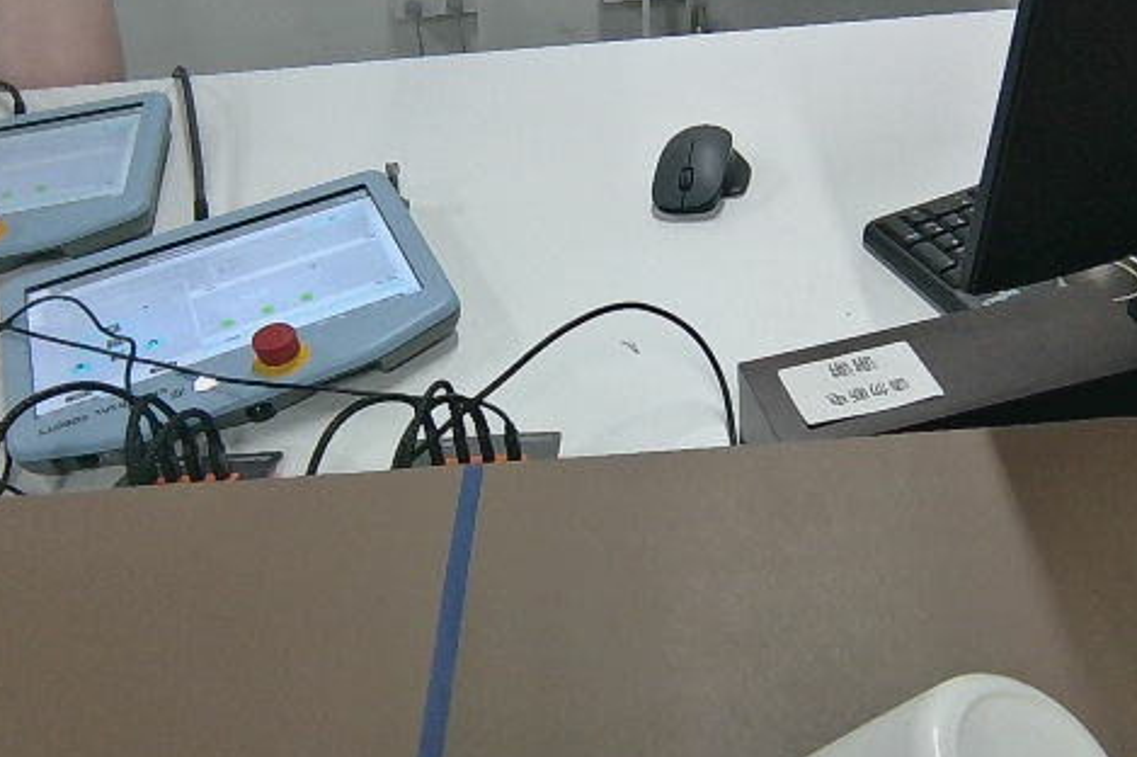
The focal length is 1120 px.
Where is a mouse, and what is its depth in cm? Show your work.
Pixel: (699, 166)
Endpoints: (655, 171), (750, 171)
Span in the image = 750 − 655 = 95 px
True span ≈ 7.8 cm
Distance from the camera = focal length × true span ÷ span in the image = 1120 × 7.8 ÷ 95 = 92.0 cm
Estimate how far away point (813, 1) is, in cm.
189.6
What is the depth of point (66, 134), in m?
1.00
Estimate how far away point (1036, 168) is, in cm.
51.5
